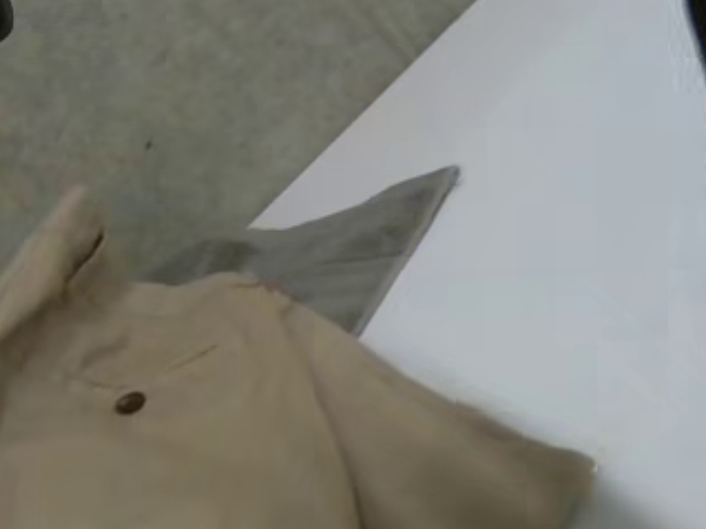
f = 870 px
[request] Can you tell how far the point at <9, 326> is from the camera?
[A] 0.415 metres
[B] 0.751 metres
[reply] A
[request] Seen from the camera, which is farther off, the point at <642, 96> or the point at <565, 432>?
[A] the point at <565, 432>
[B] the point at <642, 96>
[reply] B
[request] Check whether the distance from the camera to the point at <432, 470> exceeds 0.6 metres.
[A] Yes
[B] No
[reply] B
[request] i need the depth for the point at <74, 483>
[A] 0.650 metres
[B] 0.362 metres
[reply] B
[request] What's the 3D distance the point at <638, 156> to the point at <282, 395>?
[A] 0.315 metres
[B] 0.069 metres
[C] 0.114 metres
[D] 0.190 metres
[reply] D
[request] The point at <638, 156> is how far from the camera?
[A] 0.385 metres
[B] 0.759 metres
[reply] A
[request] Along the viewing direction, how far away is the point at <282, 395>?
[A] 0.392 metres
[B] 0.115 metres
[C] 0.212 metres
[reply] A
